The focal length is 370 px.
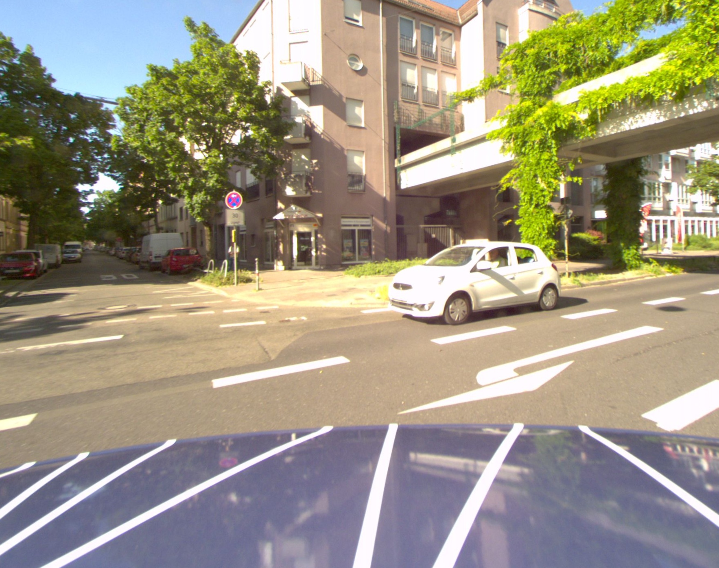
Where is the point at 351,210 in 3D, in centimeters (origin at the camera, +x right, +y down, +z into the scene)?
(-36, -398, 1967)

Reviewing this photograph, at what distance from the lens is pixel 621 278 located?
14.0 meters

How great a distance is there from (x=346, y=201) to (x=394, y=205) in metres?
2.92

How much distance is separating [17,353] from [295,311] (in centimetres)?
485

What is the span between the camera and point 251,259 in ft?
78.8

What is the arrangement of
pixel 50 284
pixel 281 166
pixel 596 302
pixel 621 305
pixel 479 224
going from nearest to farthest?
pixel 621 305 → pixel 596 302 → pixel 281 166 → pixel 50 284 → pixel 479 224

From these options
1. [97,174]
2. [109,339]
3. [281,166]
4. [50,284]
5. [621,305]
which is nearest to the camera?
[109,339]

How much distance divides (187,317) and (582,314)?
8951mm

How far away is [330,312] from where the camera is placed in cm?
923

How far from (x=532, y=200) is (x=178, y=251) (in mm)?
18028

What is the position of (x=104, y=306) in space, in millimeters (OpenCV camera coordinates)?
(-6964, 536, 11097)

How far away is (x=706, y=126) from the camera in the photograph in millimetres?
9985

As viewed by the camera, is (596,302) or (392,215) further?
(392,215)

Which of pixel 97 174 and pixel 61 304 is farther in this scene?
pixel 97 174

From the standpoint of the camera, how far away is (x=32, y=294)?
49.5ft

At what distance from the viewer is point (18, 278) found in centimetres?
2021

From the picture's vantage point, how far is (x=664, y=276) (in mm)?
13793

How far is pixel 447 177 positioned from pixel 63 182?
2604 centimetres

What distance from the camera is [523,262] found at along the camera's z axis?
25.1ft

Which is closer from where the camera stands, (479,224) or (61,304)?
(61,304)

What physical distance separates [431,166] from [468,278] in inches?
478

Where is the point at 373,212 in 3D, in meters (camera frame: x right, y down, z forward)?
(0.83, -3.98, 20.21)

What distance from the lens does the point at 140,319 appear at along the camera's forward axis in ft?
29.5
